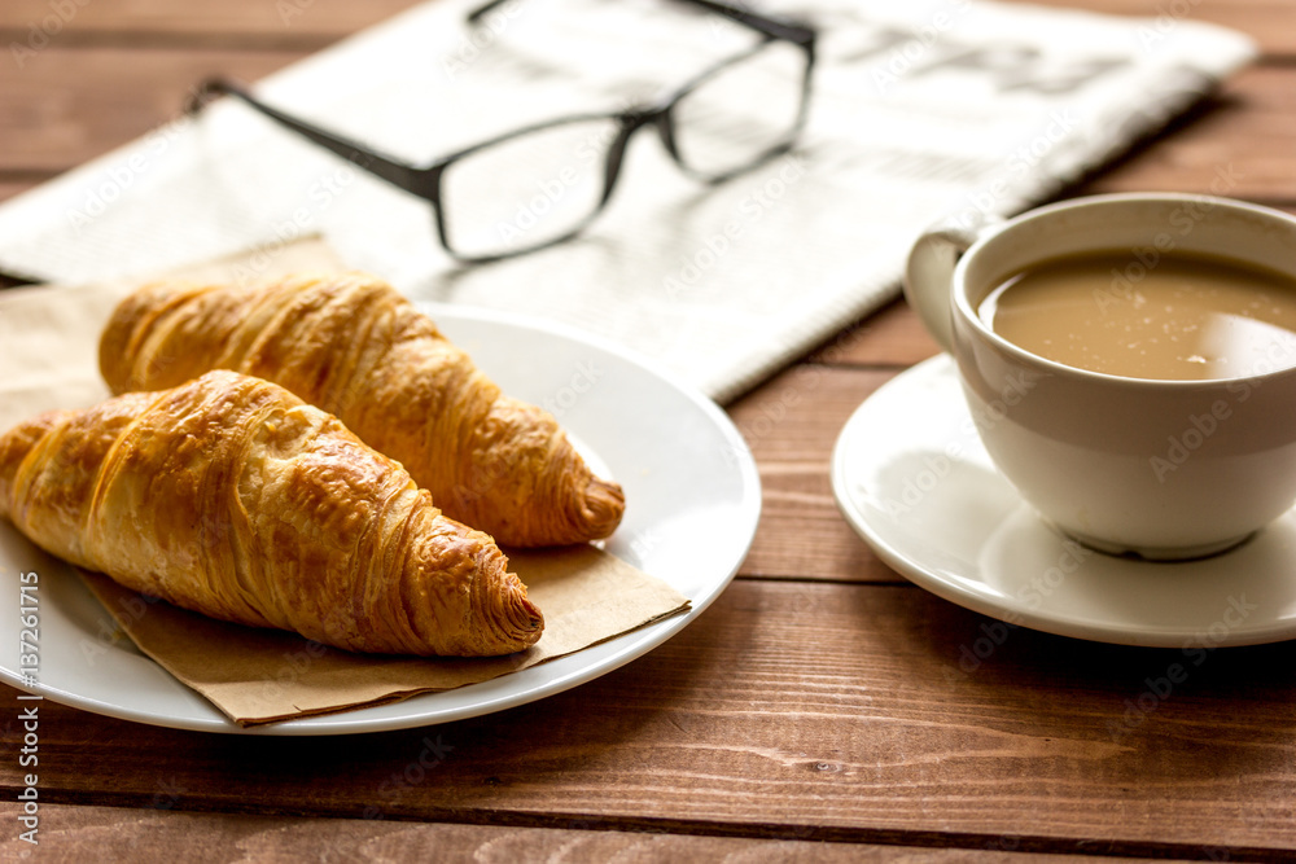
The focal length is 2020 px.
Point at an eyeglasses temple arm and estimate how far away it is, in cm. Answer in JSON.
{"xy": [323, 137], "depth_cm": 68.9}
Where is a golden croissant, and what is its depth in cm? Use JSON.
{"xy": [372, 394], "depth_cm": 50.0}
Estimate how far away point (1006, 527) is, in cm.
49.5
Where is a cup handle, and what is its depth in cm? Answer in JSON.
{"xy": [940, 273], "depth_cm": 52.6}
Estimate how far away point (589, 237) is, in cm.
68.1
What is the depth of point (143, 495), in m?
0.460
